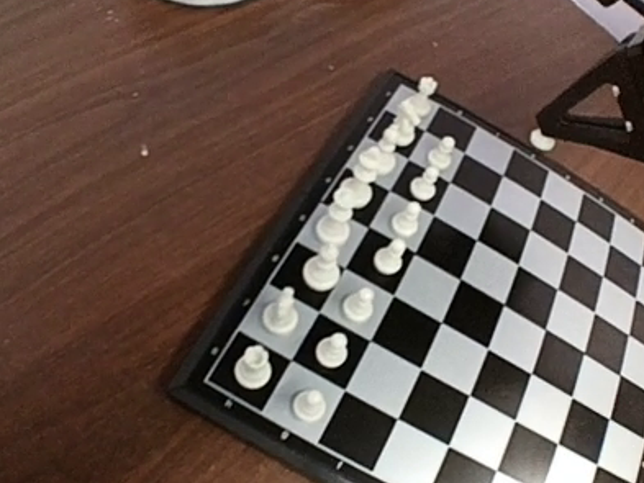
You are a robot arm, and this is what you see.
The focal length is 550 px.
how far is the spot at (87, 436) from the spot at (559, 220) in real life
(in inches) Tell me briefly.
Best guess: 12.9 in.
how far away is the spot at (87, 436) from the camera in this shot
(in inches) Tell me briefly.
Roughly 9.9 in from the viewpoint.
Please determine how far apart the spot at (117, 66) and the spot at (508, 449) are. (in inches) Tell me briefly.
I'd say 14.4 in.
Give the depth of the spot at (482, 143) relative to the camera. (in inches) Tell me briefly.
15.0 in.
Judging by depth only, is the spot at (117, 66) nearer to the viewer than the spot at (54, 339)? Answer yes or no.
no
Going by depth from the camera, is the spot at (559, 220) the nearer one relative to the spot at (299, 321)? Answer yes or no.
no
